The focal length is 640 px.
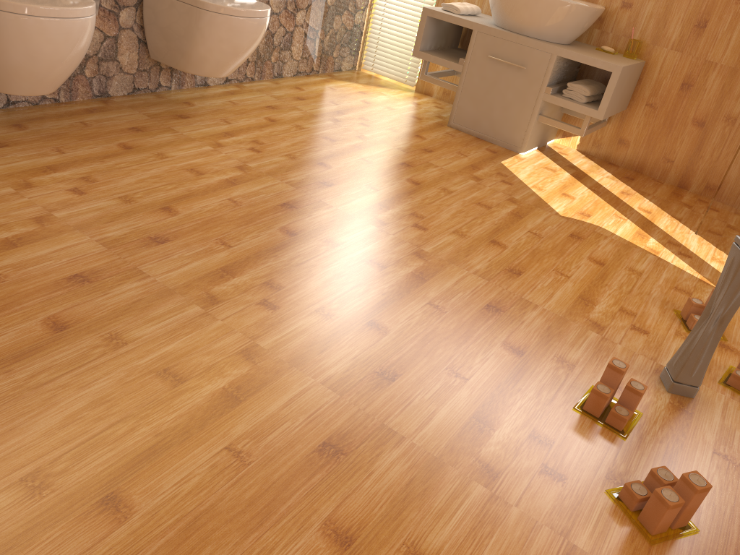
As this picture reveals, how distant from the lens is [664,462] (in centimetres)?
151

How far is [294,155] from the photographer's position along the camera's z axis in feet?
9.08

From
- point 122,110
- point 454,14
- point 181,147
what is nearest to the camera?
point 181,147

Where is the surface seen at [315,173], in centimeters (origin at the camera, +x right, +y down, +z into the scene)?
(-22, -43, 264)

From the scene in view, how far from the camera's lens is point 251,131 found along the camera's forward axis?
9.58ft

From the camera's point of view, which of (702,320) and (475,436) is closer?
(475,436)

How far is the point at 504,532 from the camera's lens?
1.23m

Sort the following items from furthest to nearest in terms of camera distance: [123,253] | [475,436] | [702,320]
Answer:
[123,253]
[702,320]
[475,436]

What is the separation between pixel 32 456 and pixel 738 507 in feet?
4.83

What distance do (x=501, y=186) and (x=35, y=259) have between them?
199cm

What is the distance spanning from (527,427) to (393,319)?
48 centimetres

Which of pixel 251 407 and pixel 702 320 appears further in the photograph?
pixel 702 320

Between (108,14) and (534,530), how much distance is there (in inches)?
102

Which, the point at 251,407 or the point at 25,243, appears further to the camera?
the point at 25,243

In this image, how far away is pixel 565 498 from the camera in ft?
4.41

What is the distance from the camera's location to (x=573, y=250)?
8.17 ft

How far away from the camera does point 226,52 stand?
9.09ft

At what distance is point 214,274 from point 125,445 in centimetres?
67

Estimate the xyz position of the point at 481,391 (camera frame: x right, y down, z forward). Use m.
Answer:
(0.28, 0.28, 1.60)

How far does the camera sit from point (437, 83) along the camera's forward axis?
12.0 ft

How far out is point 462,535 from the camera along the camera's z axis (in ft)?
3.96

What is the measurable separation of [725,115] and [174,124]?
2.76 meters

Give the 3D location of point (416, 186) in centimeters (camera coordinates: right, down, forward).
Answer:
(20, -39, 275)
